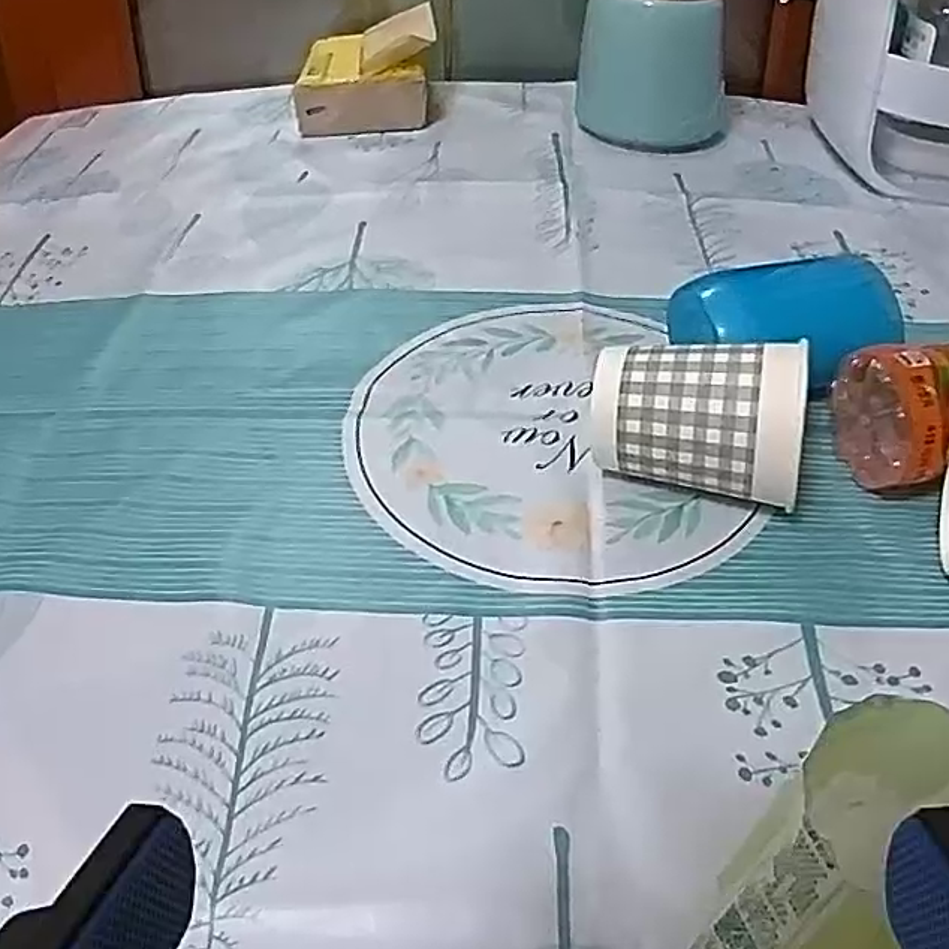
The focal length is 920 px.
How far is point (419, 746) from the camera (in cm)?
31.0
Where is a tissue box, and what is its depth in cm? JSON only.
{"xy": [364, 83], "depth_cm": 62.5}
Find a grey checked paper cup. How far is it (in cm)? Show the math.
Position in the image: (680, 413)
Edge pixels: (592, 417), (802, 426)
Size in the image = sqrt((802 - 592)**2 + (426 - 417)**2) = 210 px
Real size ~ 8.4 cm
Depth = focal length * real size / size in the image = 920 * 8.4 / 210 = 36.8 cm
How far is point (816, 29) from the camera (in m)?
0.610
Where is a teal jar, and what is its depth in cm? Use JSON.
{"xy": [654, 21], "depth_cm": 56.4}
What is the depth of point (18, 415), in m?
0.424
